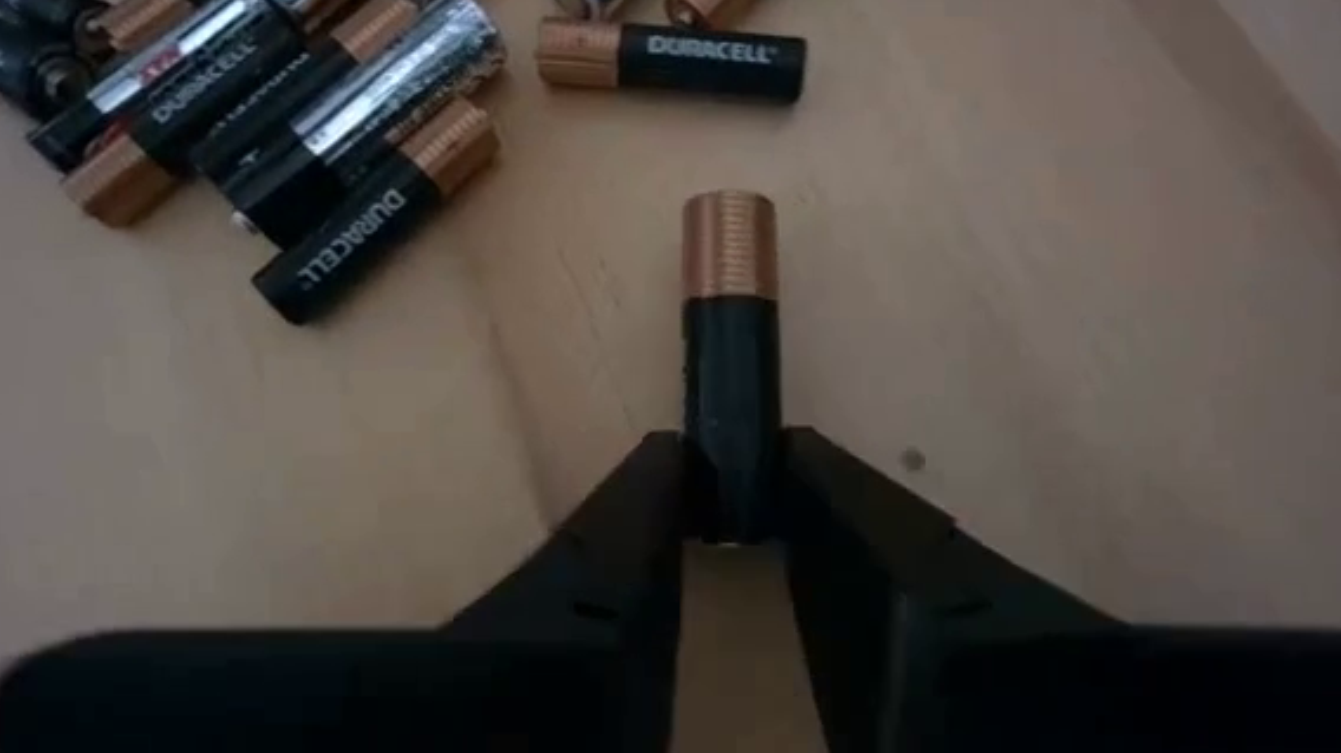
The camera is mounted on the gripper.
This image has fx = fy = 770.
[request] Can you estimate how wide the black-and-copper Duracell battery seen at column 388, row 208 actually is?
[reply] Maybe 1.0 centimetres.
[request] Estimate how far from the lens the black-and-copper Duracell battery seen at column 388, row 208 is.
[reply] Looks like 11.6 centimetres.
[request] Actual length of the black-and-copper Duracell battery seen at column 388, row 208, please.
[reply] Probably 4.3 centimetres.
